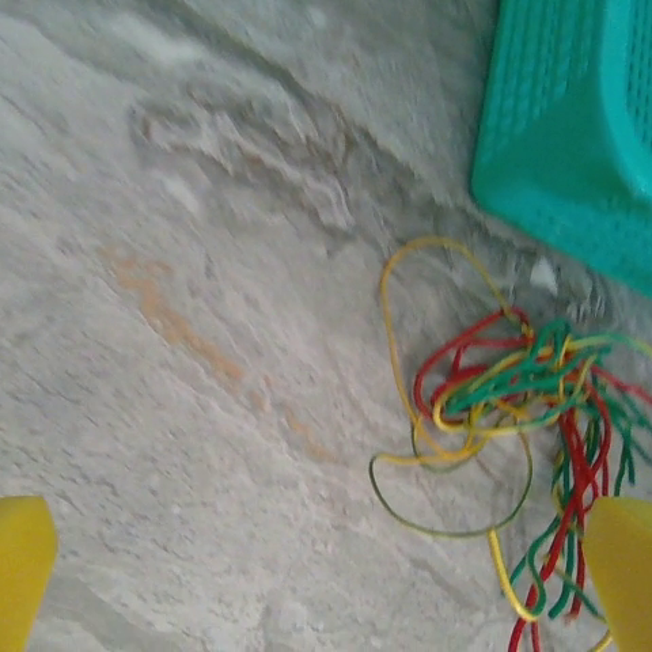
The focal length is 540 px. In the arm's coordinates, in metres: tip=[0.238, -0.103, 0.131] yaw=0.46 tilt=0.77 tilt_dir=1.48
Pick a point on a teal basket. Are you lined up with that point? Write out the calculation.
Teal basket: at (607, 152)
Spot straight below the gripper: (174, 476)
Gap right in the image ~ 0.111 m
Gap up in the image ~ 0.105 m
Image right, in the arm's axes = (cos(yaw), sin(yaw)) = (cos(0.46), sin(0.46)) = (0.896, 0.444)
Image up, in the arm's axes = (-sin(yaw), cos(yaw)) = (-0.444, 0.896)
Move = gap right * image right + gap up * image up = 0.111 * (0.896, 0.444) + 0.105 * (-0.444, 0.896) = (0.053, 0.143) m
Target = tip + move = (0.238, -0.103) + (0.053, 0.143) = (0.291, 0.040) m
Distance to move = sqrt(0.053**2 + 0.143**2) = 0.153 m
Lined up (within 0.02 m)? 0.153 >= 0.02, so no
